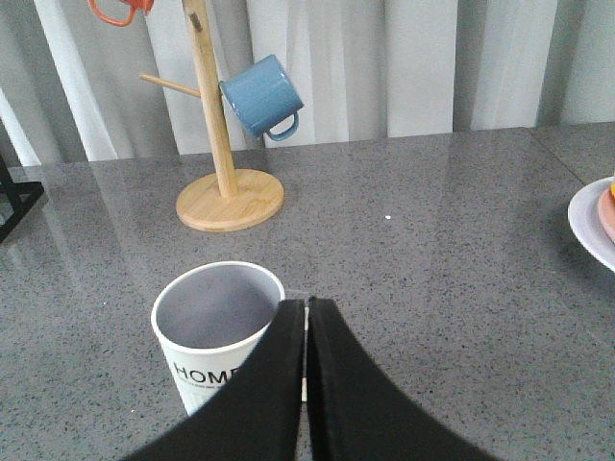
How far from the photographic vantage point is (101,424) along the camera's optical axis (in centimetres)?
34.5

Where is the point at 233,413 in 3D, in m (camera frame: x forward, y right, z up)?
(0.067, -0.010, -0.027)

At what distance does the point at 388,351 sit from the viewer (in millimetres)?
380

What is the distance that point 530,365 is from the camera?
0.360 meters

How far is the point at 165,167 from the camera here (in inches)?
26.94

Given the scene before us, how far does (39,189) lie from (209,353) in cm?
49.5

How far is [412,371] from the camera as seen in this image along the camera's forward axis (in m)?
0.363

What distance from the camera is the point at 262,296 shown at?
0.334 meters

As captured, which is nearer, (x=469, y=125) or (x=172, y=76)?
(x=172, y=76)

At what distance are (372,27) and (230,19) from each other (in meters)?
0.191

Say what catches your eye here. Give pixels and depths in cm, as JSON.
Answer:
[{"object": "cup", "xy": [211, 330], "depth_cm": 35.2}]

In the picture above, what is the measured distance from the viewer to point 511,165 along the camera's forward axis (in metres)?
0.613

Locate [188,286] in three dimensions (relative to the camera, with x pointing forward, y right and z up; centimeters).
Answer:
(32.9, -8.0, -4.7)

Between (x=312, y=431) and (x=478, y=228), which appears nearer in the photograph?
(x=312, y=431)

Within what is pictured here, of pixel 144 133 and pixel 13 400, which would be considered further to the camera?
pixel 144 133

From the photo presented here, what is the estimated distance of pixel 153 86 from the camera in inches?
27.21

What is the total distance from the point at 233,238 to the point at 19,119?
0.403 meters

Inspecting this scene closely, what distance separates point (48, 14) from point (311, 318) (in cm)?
65.7
